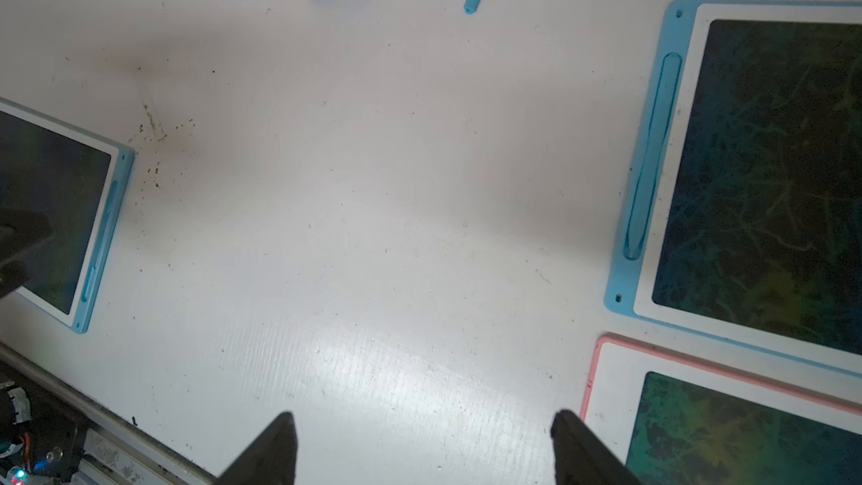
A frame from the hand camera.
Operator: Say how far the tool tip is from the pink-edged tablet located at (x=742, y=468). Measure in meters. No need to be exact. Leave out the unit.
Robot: 0.23
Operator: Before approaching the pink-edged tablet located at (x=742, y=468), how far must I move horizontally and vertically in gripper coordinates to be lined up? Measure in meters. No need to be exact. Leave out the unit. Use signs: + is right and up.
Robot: [0.19, -0.11]
